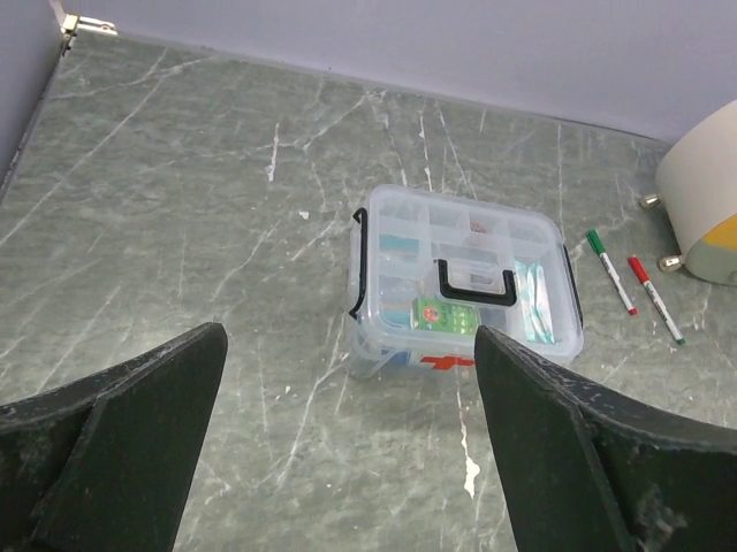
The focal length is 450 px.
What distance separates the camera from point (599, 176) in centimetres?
76.8

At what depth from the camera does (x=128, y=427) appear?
0.291ft

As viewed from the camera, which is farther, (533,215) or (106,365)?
(533,215)

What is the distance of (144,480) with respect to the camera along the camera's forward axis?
0.095m

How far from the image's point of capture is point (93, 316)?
0.449m

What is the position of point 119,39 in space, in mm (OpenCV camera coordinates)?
(-351, -339, 631)

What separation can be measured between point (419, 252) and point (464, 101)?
45.4 centimetres

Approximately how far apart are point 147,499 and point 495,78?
80.6cm

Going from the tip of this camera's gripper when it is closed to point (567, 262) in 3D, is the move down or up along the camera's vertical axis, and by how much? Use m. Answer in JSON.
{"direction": "up", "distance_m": 0.036}

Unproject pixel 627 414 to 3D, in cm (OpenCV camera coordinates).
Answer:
(4.5, 2.4, 7.8)

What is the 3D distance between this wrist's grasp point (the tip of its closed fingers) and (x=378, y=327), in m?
0.233

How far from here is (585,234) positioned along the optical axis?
690mm

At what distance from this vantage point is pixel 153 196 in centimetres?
52.9

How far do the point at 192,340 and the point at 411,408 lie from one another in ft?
1.315

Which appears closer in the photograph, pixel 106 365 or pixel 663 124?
pixel 106 365

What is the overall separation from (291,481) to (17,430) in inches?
15.89

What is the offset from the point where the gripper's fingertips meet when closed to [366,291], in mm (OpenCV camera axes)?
(-2, -8, 246)

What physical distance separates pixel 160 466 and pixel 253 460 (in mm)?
354

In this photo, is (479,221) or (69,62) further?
(69,62)

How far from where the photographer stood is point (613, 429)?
2.71 inches

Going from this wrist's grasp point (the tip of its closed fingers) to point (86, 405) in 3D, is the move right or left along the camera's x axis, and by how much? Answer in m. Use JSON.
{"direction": "left", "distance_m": 0.050}

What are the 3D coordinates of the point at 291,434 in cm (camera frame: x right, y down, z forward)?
(-7.5, 15.4, 44.6)

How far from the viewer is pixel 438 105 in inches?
29.29

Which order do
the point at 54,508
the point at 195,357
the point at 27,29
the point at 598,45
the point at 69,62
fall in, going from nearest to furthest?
the point at 54,508
the point at 195,357
the point at 27,29
the point at 69,62
the point at 598,45

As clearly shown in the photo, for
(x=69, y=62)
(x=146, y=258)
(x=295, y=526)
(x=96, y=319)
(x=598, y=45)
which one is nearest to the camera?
(x=295, y=526)

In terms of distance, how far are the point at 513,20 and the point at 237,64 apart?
0.415 meters

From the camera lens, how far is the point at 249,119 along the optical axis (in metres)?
0.624
